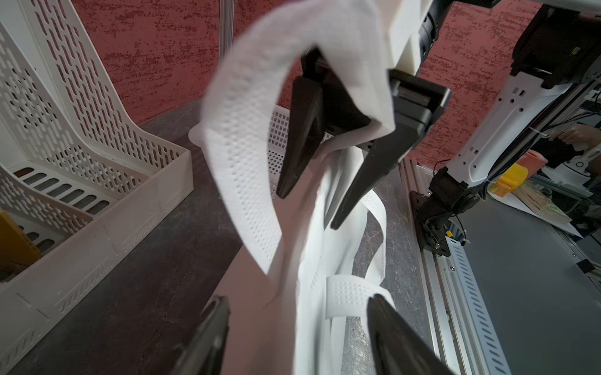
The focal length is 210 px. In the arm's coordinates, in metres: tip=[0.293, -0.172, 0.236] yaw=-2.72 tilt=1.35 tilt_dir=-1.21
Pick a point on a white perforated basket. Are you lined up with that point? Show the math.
White perforated basket: pixel (95, 178)
Spot straight below the gripper: (298, 305)
Gap right in the image ≈ -0.295 m
Gap up in the image ≈ 0.230 m
Image right, in the arm's axes = (cos(yaw), sin(yaw)) = (cos(-2.72), sin(-2.72)) = (-0.912, -0.409)
Image up, in the arm's axes = (-sin(yaw), cos(yaw)) = (0.409, -0.912)
Move = gap right * image right + gap up * image up = -0.295 * (-0.912, -0.409) + 0.230 * (0.409, -0.912) = (0.363, -0.089) m
Target = tip + move = (0.293, -0.172) + (0.363, -0.089) = (0.656, -0.261) m
Length of the move = sqrt(0.363^2 + (-0.089)^2) = 0.374 m
Lined up (within 0.02 m)? 0.374 >= 0.02, so no
